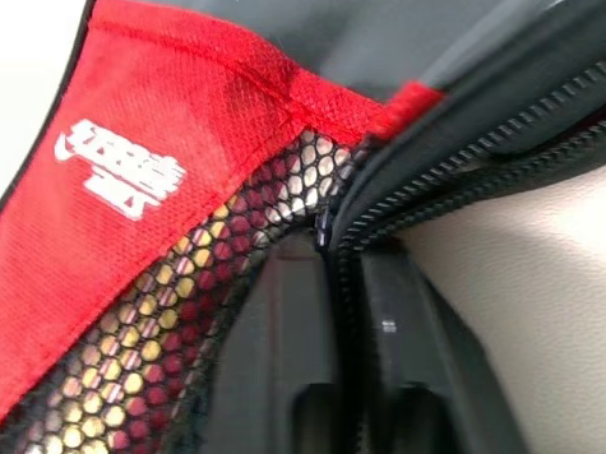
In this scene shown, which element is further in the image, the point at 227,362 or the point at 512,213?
the point at 512,213

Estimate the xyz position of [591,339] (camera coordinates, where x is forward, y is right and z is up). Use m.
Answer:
(0.085, 0.047, -0.018)

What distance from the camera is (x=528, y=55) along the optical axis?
0.069 metres

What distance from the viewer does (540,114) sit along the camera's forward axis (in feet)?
0.238

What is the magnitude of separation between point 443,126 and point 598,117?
24mm

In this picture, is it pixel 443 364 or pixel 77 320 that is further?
pixel 77 320

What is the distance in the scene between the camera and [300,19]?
0.349 ft

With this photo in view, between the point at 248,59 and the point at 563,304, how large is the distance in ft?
0.238

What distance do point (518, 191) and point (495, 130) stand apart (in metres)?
0.020

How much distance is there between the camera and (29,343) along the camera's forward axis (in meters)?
0.095

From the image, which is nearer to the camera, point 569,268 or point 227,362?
point 227,362

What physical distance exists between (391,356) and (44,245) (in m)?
0.078

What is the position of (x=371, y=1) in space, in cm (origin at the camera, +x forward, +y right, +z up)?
(10.2, 1.4, 4.7)

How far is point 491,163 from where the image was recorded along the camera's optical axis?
0.250 ft

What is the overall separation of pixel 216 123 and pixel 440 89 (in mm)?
42

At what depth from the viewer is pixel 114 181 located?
103 mm

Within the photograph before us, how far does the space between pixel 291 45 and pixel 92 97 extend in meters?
0.046

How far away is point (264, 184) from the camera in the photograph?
0.091 m

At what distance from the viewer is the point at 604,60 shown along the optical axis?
6.9 cm

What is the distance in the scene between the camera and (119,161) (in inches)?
4.05

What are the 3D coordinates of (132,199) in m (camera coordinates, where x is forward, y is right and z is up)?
(0.096, -0.033, 0.005)
